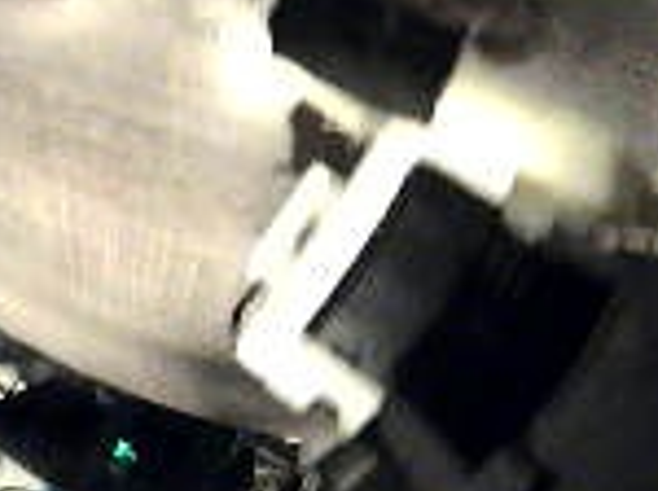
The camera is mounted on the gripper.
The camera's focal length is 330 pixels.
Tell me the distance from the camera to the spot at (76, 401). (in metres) Approximately 0.396 meters.
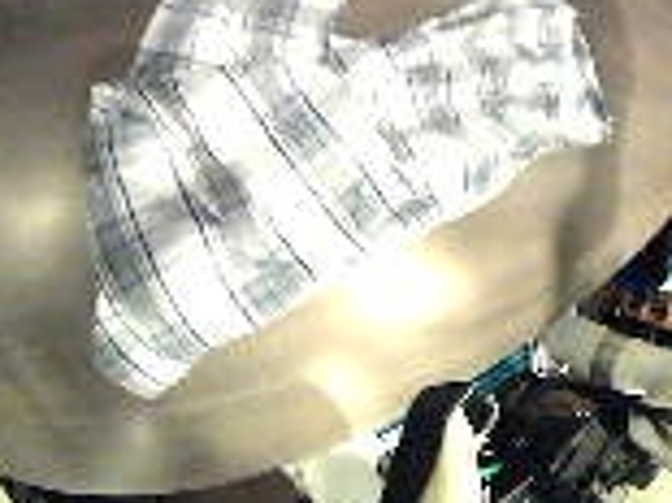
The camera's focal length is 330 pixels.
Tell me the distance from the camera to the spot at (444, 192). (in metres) Approximately 0.244 meters.
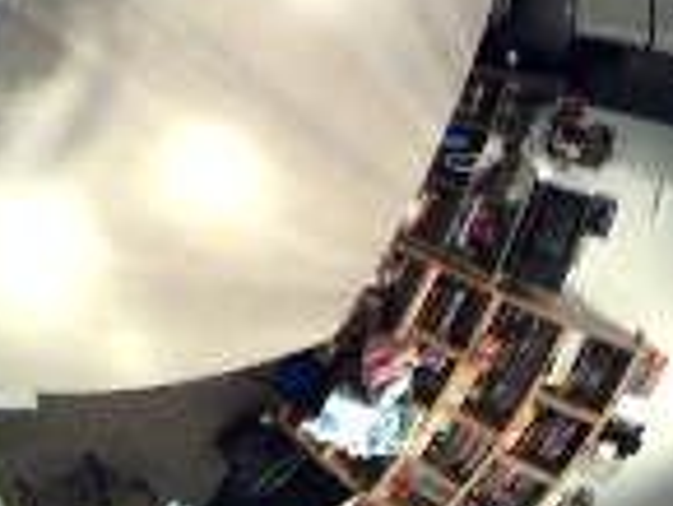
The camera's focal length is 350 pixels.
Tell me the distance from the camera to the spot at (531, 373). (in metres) Approximately 1.851 meters.
